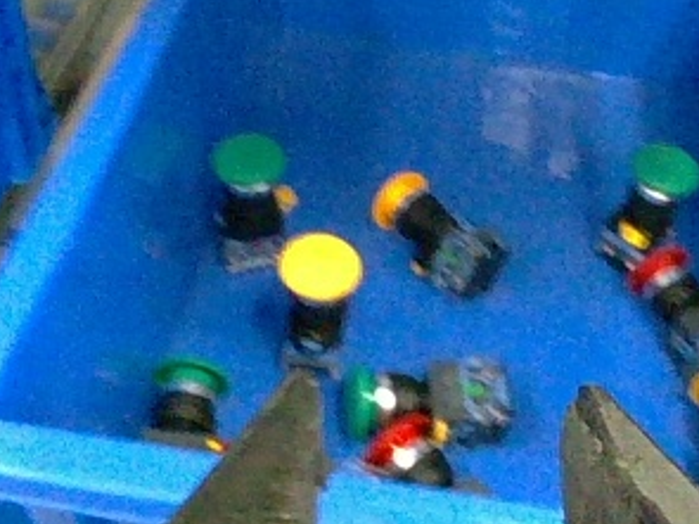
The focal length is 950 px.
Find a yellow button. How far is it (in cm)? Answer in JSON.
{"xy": [321, 266], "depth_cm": 46.0}
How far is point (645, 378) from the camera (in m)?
0.49
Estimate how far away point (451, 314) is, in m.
0.52
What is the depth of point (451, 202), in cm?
59.1
